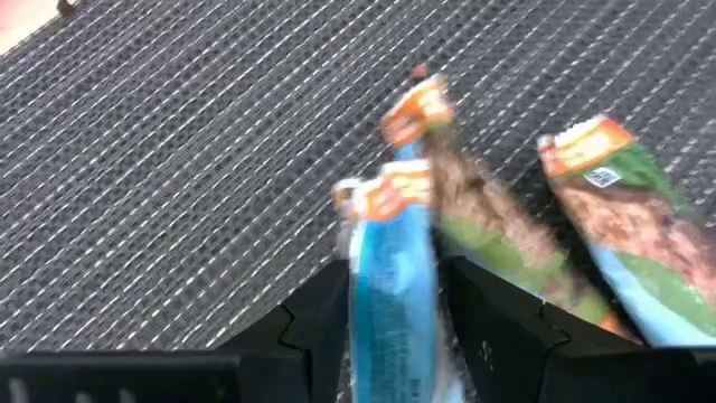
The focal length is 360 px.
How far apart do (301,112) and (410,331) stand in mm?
92

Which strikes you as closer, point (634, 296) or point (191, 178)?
point (634, 296)

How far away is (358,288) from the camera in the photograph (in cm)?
9.2

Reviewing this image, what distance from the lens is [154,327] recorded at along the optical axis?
121 millimetres

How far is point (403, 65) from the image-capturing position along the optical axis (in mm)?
144

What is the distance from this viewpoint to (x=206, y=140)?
13.9 cm

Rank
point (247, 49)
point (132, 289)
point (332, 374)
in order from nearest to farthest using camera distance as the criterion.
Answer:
point (332, 374)
point (132, 289)
point (247, 49)

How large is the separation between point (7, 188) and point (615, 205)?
8.39 inches

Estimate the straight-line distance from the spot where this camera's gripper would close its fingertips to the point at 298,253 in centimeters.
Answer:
3.6

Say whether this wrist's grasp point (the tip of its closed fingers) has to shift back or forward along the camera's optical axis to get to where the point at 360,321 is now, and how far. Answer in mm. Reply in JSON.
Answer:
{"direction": "back", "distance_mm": 19}

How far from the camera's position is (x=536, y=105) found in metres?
0.137

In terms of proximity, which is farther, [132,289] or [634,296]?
[132,289]

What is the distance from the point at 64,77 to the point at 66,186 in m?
0.049

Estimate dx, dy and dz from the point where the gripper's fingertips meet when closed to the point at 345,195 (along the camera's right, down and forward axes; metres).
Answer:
(-0.016, -0.023, 0.020)

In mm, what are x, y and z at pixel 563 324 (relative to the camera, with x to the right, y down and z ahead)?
(36, 21, 65)

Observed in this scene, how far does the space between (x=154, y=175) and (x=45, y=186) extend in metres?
0.043

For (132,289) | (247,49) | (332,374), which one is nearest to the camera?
(332,374)

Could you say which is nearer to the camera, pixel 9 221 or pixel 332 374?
pixel 332 374

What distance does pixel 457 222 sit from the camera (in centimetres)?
10.5

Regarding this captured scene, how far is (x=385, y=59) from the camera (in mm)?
145

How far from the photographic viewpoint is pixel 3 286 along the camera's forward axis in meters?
0.127

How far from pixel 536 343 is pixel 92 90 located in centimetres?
17.9

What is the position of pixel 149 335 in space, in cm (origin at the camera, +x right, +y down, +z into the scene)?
(-7.1, 4.4, 12.1)

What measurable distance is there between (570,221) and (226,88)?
13.8cm

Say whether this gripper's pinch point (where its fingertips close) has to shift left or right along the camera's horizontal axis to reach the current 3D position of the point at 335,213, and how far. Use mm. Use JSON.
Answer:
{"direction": "left", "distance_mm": 19}

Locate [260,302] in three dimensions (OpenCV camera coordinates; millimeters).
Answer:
(-34, 33, 122)

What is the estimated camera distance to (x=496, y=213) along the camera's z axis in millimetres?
105
